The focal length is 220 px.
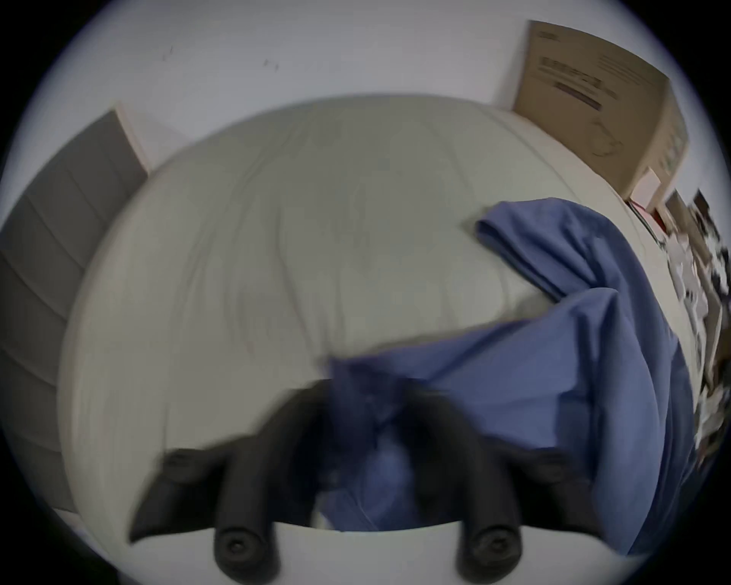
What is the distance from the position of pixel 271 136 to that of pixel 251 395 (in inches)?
17.54

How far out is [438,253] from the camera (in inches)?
5.95

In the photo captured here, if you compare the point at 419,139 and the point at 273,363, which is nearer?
the point at 273,363

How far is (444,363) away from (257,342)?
0.370 feet

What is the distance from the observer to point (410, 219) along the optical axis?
17.0cm

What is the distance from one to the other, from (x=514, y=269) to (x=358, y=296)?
0.12 metres

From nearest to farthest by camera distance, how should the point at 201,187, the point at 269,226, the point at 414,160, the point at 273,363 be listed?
the point at 273,363 → the point at 269,226 → the point at 414,160 → the point at 201,187

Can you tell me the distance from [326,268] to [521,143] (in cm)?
48.0

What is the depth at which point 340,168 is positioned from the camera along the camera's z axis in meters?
0.22

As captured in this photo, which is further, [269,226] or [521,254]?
[269,226]

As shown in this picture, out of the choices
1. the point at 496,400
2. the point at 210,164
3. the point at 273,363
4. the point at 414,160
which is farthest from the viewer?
the point at 210,164

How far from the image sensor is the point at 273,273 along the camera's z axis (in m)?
0.15

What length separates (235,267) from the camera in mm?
157

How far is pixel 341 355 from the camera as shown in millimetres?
119

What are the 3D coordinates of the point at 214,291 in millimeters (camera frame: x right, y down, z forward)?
(-121, -1, 146)

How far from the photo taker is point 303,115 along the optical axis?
0.40m

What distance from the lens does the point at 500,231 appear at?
0.497ft

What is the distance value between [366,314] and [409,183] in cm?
14.8

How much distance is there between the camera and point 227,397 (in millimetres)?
107

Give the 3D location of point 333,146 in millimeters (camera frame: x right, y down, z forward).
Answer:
(-45, -207, 259)

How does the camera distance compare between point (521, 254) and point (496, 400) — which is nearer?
point (496, 400)

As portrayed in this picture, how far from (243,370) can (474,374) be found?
0.14m

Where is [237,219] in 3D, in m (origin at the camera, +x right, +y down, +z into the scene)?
(-0.132, -0.076, 0.190)
